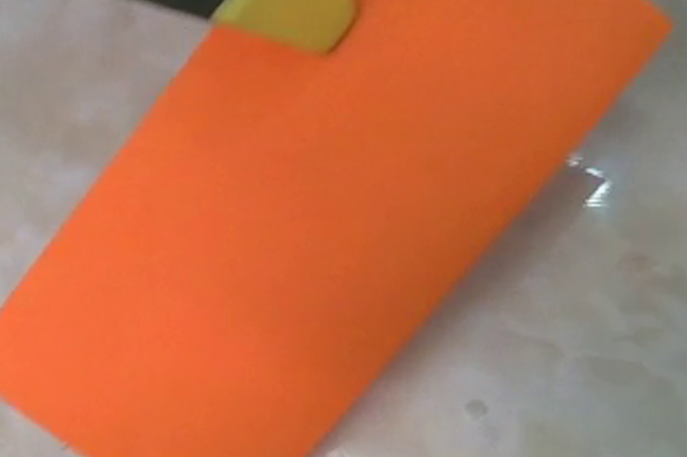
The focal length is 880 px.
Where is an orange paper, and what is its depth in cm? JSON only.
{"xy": [300, 200], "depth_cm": 22.7}
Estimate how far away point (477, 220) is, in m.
0.231
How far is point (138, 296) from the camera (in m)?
0.235
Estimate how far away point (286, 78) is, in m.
0.219
